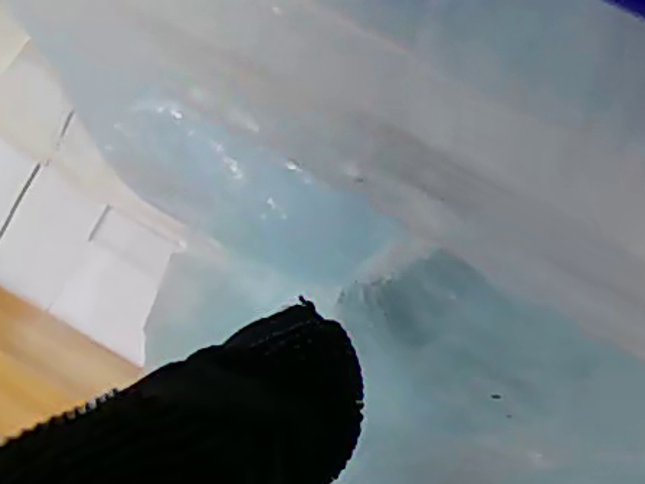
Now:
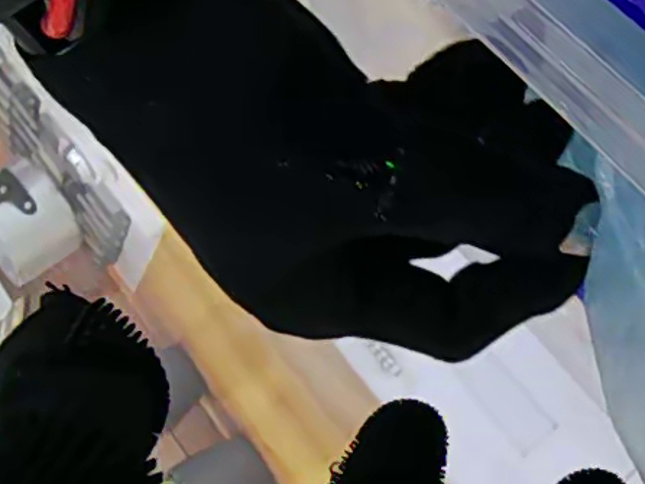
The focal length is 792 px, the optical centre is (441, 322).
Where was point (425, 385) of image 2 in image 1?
hidden
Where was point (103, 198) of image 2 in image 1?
out of view
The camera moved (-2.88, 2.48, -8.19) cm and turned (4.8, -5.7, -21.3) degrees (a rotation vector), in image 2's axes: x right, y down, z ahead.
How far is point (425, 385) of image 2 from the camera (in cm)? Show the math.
Match in image 1: hidden, so can't triangulate
Depth ~ 50.7 cm
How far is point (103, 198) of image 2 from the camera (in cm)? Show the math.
Match in image 1: out of view, so can't triangulate
Depth ~ 57.4 cm
